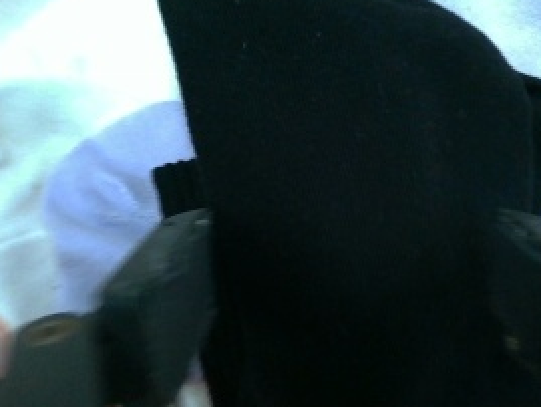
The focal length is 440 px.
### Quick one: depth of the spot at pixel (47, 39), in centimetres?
13.8

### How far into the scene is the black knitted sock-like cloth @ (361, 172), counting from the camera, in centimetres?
10.1

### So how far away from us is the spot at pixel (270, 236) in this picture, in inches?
4.0

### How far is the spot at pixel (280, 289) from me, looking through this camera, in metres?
0.102

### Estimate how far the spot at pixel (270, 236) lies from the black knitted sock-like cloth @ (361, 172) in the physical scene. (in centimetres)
2.6

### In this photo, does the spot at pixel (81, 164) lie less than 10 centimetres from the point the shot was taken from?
No.

